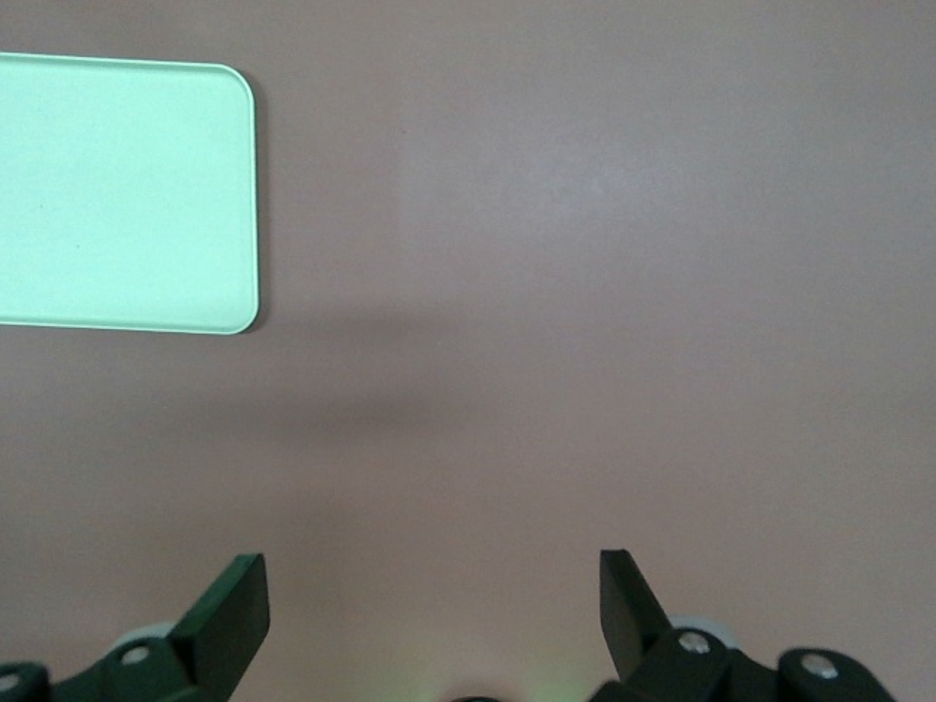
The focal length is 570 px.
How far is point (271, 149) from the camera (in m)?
0.57
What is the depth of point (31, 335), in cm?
61.0
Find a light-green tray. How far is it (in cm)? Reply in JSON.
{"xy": [127, 164], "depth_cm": 56.9}
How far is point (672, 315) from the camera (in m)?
0.60
